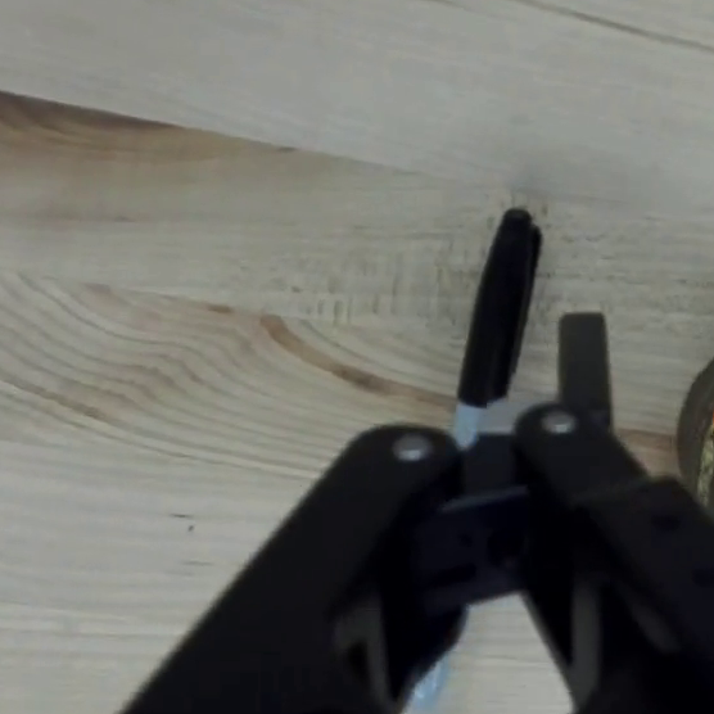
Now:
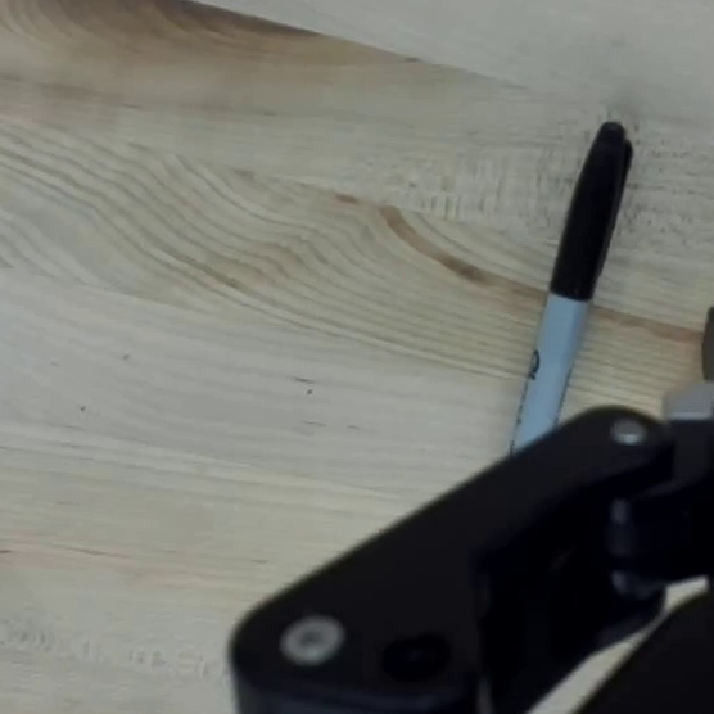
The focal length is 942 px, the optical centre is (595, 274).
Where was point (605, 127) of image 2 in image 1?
[509, 214]
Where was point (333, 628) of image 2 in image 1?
on the gripper
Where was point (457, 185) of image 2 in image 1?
[347, 286]
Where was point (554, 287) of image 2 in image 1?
[462, 391]
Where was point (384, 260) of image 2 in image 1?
[268, 374]
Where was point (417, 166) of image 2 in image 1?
[300, 267]
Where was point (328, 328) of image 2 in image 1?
[207, 455]
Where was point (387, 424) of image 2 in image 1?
hidden
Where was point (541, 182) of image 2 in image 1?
[442, 277]
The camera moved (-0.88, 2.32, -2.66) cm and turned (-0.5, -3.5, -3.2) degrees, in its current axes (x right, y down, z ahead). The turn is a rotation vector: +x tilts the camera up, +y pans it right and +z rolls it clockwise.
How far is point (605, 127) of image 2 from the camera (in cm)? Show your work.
Same point in image 1: (509, 214)
Lens distortion: small
With the camera's turn undone = (509, 214) rotated by (0.5, 3.5, 3.2) degrees = (570, 203)
Parallax in y = 203 - 127 = 76 px
Pixels from centre = 203 - 274 = -71 px
Depth = (focal length × move down - pixels from centre × move ahead) / parallax = (942 × 2.32 - (-71) × (-2.66)) / 76 = (2185.44 - 188.86) / 76 = 1996.58 / 76 = 26.3 cm
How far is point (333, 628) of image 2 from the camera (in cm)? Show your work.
Same point in image 1: it moves with the camera, so can't triangulate
Estimated depth ≈ 8.6 cm
